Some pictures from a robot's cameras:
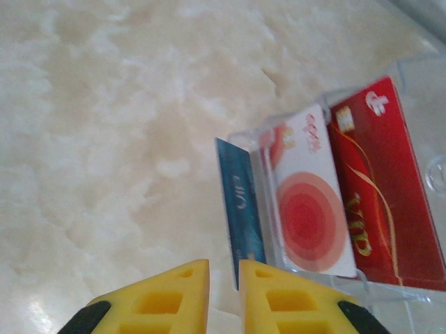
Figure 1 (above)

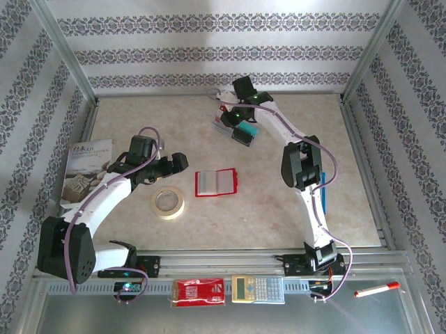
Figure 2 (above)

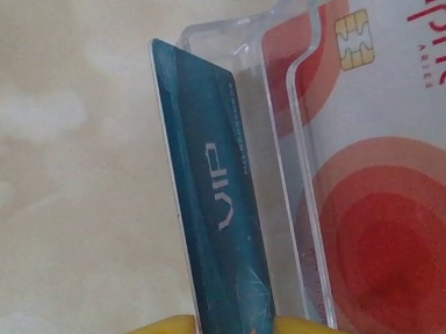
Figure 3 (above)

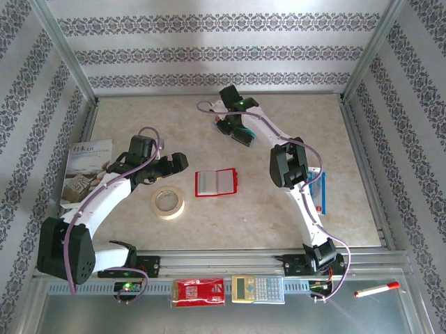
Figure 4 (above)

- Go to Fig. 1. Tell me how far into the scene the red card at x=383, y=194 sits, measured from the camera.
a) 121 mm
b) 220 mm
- a)
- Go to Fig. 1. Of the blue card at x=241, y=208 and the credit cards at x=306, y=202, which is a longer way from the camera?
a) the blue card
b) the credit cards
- a)
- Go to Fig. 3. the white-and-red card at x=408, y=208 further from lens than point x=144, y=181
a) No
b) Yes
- a)
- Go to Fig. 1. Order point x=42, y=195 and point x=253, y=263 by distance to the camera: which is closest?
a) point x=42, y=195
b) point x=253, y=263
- b)
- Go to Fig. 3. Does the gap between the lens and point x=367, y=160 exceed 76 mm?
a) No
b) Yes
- b)
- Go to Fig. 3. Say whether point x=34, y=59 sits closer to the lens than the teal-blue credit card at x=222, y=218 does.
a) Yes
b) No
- b)
